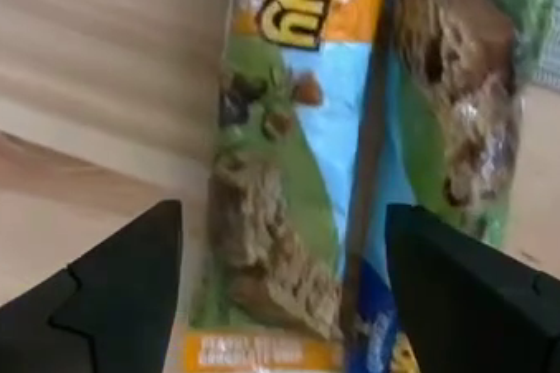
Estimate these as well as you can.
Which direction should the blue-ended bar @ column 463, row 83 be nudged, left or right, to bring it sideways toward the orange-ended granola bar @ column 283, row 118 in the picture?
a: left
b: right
a: left

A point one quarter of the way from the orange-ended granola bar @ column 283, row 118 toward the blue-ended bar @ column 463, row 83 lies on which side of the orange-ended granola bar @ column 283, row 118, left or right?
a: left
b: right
b: right

